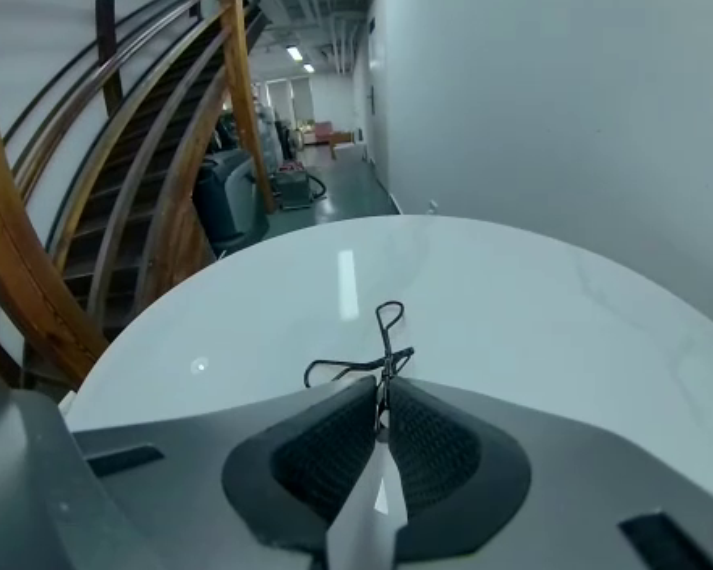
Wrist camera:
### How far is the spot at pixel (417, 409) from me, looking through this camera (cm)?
About 9.2 centimetres

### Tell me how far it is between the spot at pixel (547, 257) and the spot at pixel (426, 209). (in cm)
About 115.8 centimetres

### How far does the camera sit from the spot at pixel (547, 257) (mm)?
About 220 millimetres

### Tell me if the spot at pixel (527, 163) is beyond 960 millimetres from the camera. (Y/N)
N

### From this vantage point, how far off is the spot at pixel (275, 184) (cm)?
About 230.1 centimetres

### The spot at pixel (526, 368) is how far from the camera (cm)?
About 13.9 centimetres

